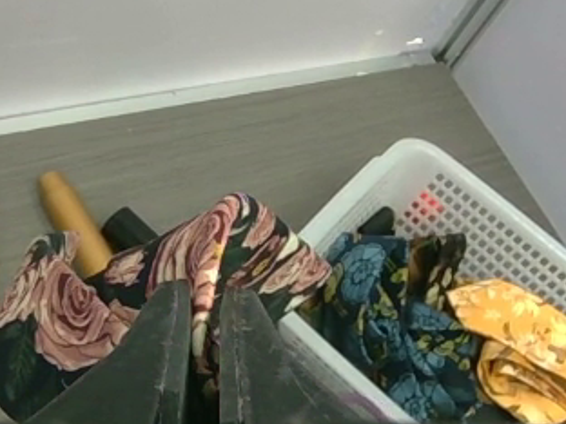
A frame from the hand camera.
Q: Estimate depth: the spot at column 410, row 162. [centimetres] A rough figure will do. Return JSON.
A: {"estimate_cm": 77}
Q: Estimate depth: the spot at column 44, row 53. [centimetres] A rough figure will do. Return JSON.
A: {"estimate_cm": 72}
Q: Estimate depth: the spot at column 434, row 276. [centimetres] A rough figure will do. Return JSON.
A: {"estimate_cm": 77}
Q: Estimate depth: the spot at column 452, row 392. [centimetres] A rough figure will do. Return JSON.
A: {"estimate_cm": 68}
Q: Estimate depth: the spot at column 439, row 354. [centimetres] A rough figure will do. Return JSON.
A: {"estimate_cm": 69}
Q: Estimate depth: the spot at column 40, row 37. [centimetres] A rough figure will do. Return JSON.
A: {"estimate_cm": 70}
